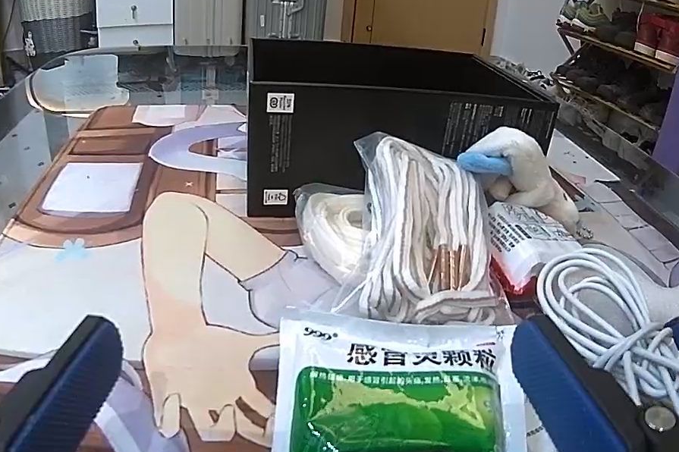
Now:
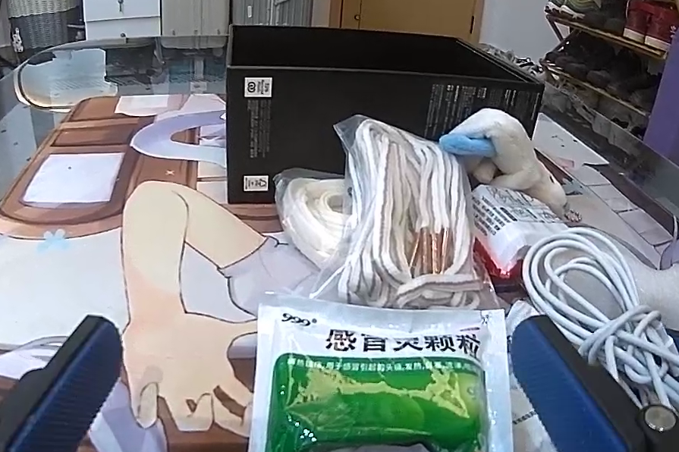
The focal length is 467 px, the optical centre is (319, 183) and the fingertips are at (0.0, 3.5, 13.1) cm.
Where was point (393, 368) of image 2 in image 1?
[412, 381]
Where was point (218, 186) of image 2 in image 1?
[238, 199]
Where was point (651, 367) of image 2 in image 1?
[666, 381]
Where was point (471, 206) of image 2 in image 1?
[487, 223]
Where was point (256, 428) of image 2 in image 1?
[279, 440]
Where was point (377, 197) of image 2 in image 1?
[397, 215]
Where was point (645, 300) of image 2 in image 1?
[655, 317]
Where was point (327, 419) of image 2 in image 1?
[348, 430]
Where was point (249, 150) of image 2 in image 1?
[269, 165]
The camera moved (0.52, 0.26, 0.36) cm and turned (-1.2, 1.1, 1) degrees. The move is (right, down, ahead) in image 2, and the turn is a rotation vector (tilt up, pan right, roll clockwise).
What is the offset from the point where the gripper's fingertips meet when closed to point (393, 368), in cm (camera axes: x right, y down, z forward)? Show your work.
Match in image 1: (412, 381)
Lens distortion: too large to triangulate
Depth: about 12.8 cm
Right of the camera: about 2.2 cm
Down from the camera: about 5.4 cm
Offset = (right, down, depth) - fingertips = (2.2, 5.4, 12.8) - (0.0, 3.5, 13.1) = (2.2, 1.9, -0.3) cm
Would closing now pinch that exact spot? maybe
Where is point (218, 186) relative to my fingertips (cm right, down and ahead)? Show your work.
Match in image 1: (238, 199)
Lens distortion: small
With the camera's turn undone = (238, 199) rotated by (1.2, -1.1, -1) degrees = (229, 191)
Disparity in x = 229 - 218 = 11 px
Pixels from centre = 229 - 319 = -90 px
Depth = (focal length * move right - pixels from centre * move ahead) / disparity = (467 * 0.52 - (-90) * 0.36) / 11 = (242.84 - (-32.4)) / 11 = 275.24 / 11 = 25.0 cm
Right of the camera = (x - centre x) * depth / focal length = (218 - 319) * 25.0 / 467 = -5.4 cm
Down from the camera = (y - centre y) * depth / focal length = (186 - 183) * 25.0 / 467 = 0.2 cm
Offset = (right, down, depth) - fingertips = (-5.4, 0.2, 25.0) - (0.0, 3.5, 13.1) = (-5.4, -3.3, 11.9) cm
Would closing now pinch that exact spot? no
